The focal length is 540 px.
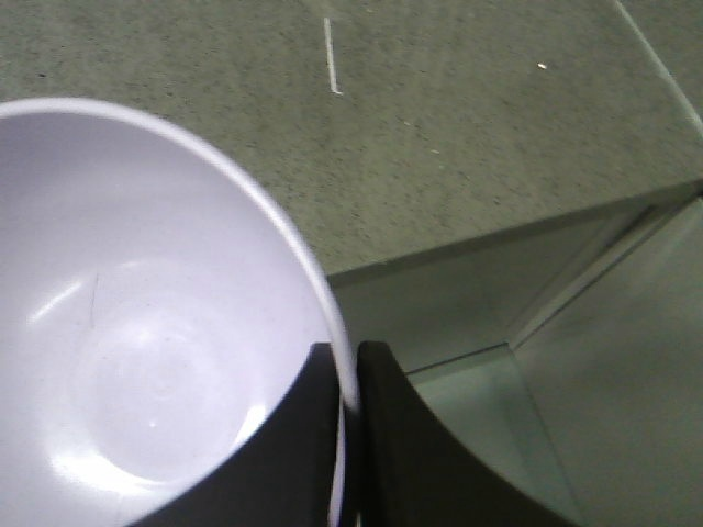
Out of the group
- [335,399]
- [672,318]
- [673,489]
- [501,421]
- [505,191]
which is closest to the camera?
[335,399]

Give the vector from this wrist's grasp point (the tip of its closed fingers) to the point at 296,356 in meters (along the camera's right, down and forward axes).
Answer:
(-0.015, -0.001, 0.025)

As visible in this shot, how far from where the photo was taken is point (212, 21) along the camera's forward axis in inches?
21.53

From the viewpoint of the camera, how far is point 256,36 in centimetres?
53.7

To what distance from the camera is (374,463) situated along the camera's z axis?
80mm

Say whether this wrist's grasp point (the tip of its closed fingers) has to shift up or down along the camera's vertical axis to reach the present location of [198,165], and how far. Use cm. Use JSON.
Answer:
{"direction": "up", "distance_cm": 5.0}

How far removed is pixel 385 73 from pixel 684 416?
19.57 inches

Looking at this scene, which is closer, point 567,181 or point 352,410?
point 352,410

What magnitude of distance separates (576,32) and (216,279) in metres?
0.503

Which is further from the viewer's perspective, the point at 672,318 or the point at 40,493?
the point at 672,318

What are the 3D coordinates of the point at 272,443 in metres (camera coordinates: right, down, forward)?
(-0.011, 0.028, 0.078)

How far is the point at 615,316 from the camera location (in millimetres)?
692

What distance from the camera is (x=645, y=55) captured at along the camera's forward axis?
0.517 meters

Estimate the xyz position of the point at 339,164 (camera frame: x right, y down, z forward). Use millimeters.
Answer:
(-10, -71, 470)

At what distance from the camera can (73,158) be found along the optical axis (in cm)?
13.9

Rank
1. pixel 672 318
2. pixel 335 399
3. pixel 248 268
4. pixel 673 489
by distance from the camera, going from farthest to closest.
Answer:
pixel 673 489, pixel 672 318, pixel 248 268, pixel 335 399

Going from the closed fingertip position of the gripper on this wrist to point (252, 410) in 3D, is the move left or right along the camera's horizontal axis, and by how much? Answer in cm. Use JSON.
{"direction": "left", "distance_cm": 2.8}

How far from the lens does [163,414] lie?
0.159 m

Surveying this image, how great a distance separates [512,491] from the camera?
0.220 feet

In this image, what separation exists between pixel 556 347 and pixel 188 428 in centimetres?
83.4

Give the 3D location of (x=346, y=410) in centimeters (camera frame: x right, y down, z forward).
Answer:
(-0.1, 3.0, 10.0)

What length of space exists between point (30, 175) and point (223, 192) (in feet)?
0.161

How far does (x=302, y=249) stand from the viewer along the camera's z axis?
0.117 metres

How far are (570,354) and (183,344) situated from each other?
80.0cm

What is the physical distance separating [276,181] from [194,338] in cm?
31.5

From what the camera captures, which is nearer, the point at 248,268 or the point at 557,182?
the point at 248,268

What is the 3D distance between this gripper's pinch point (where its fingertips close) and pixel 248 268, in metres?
0.047
